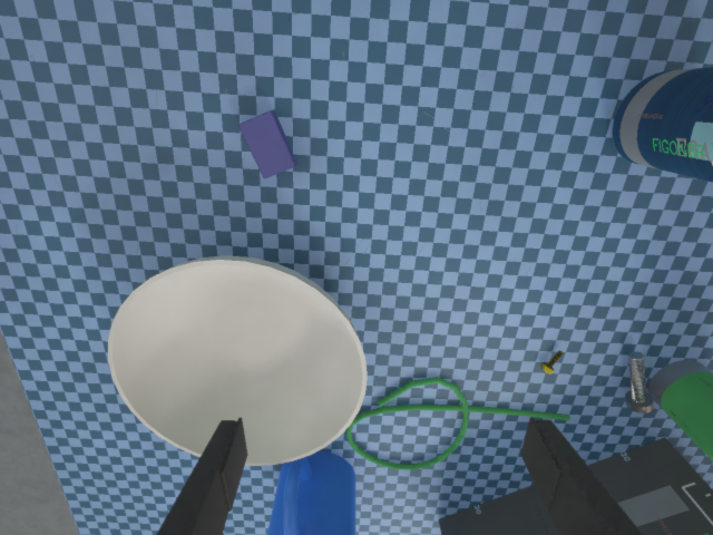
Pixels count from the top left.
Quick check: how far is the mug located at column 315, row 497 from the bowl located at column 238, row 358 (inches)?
5.1in

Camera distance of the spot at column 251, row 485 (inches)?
14.6in

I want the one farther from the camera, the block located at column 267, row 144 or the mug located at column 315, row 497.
the mug

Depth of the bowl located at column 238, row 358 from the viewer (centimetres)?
30.3cm

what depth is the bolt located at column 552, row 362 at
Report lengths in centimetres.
30.2cm

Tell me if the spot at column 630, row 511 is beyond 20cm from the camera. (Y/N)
Y

